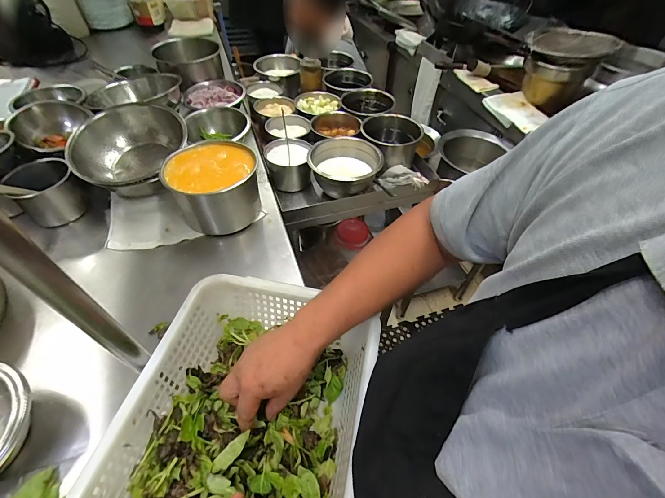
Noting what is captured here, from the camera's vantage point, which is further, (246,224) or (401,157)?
(401,157)

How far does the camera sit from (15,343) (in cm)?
51.5

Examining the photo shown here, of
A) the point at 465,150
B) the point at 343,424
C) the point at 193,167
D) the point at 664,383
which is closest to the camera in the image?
the point at 664,383

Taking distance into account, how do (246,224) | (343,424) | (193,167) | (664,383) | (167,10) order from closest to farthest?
(664,383) → (343,424) → (193,167) → (246,224) → (167,10)

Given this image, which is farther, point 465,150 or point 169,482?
point 465,150

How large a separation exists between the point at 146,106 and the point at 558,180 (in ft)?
2.616

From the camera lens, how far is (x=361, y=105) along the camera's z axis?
3.270 ft

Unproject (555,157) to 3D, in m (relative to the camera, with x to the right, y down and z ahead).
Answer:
(0.163, -0.067, 0.237)

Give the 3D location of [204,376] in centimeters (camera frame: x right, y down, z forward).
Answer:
(-17.5, 17.4, 44.4)

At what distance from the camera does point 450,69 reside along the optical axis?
1376 millimetres

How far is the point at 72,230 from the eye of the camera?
66.5 centimetres

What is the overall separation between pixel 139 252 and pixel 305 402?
427mm

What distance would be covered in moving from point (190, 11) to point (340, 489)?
6.106 ft

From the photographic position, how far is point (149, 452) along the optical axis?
1.169ft

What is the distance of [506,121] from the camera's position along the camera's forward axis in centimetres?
115.4

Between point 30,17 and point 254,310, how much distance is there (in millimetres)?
1394

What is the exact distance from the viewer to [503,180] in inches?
11.42

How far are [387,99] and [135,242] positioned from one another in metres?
0.790

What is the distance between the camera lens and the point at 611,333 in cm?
17.6

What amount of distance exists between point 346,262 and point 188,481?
89.9 cm

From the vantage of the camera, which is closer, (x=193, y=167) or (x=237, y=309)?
(x=237, y=309)

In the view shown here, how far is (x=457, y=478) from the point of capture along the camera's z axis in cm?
23.9

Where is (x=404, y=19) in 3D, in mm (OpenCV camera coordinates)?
(387, -1234, 1742)
